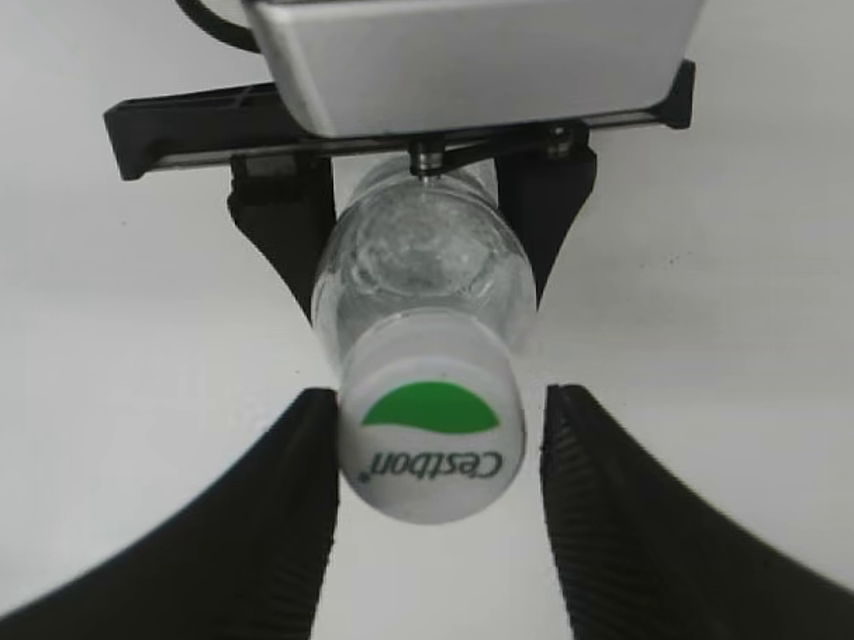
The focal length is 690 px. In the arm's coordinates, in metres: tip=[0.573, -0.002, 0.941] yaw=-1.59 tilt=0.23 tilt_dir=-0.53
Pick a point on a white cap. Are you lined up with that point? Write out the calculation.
White cap: pixel (431, 438)
Spot straight below the gripper: (445, 438)
Error right in the image ≈ -0.003 m
Error up in the image ≈ 0.004 m
Image right, in the arm's axes = (cos(yaw), sin(yaw)) = (cos(-1.59), sin(-1.59)) = (-0.019, -1.000)
Image up, in the arm's axes = (-sin(yaw), cos(yaw)) = (1.000, -0.019)
Move = error right × image right + error up × image up = -0.003 × (-0.019, -1.000) + 0.004 × (1.000, -0.019) = (0.004, 0.003) m
Target = tip + move = (0.573, -0.002) + (0.004, 0.003) = (0.577, 0.001) m
Length of the move = √(0.004² + 0.003²) = 0.005 m
Lined up (within 0.02 m)? 0.005 < 0.02, so yes
